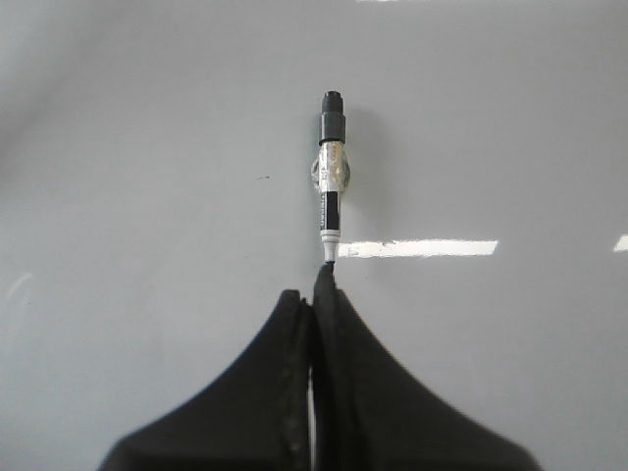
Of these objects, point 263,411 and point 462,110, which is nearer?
point 263,411

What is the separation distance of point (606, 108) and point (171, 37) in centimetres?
35.2

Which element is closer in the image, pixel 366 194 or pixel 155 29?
pixel 366 194

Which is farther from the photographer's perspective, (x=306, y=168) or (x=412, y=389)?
(x=306, y=168)

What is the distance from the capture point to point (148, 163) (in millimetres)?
376

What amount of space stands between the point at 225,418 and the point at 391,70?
1.184 feet

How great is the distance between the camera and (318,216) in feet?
1.195

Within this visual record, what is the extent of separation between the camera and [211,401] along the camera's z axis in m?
0.069

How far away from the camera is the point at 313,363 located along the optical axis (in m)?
0.110

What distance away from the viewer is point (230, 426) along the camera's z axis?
62mm

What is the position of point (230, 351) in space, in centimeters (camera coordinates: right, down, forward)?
(-6.1, 9.9, 34.7)

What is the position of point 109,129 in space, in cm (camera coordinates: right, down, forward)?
(-16.3, -6.7, 38.3)

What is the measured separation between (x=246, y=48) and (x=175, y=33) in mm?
61

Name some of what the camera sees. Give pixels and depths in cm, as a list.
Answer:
- marker (333,172): 34.8 cm

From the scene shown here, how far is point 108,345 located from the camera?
0.349 meters

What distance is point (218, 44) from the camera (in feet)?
1.297

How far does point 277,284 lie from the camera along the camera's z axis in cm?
35.5

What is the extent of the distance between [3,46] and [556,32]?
1.488 feet
